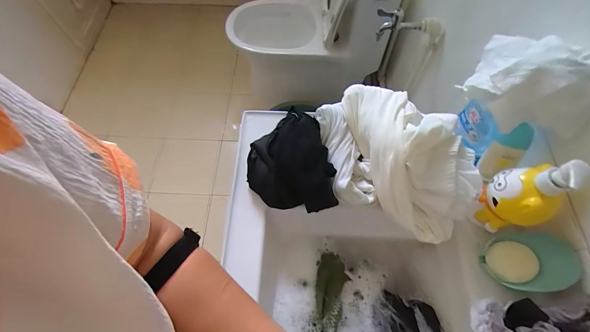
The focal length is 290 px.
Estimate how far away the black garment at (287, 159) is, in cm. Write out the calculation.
Endpoints: (292, 106), (292, 208)
Real size ≈ 17.2 cm
Size in pixels = 208 - 106 = 102 px
Distance from the camera = focal length * real size / size in pixels = 290 * 17.2 / 102 = 48.9 cm
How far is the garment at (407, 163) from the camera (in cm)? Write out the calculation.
Endpoints: (313, 114), (478, 195)
Real size ≈ 28.6 cm
Size in pixels = sqrt((478 - 313)^2 + (195 - 114)^2) = 184 px
Distance from the camera = focal length * real size / size in pixels = 290 * 28.6 / 184 = 45.1 cm
